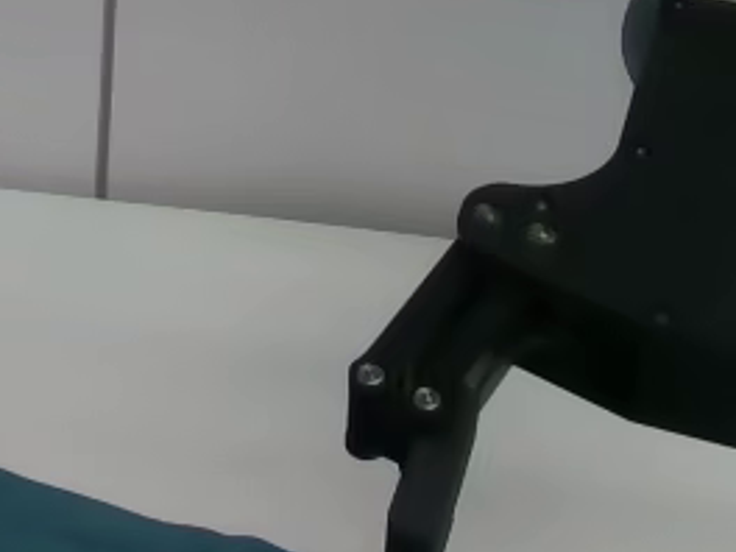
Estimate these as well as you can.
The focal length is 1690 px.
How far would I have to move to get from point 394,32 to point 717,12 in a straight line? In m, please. 0.456 m.
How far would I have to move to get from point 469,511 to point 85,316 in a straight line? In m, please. 0.192 m.
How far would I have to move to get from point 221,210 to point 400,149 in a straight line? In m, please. 0.092 m.
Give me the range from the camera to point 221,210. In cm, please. 82.1 cm.
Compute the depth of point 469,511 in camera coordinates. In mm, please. 587 mm.
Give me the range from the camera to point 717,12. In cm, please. 33.4 cm.
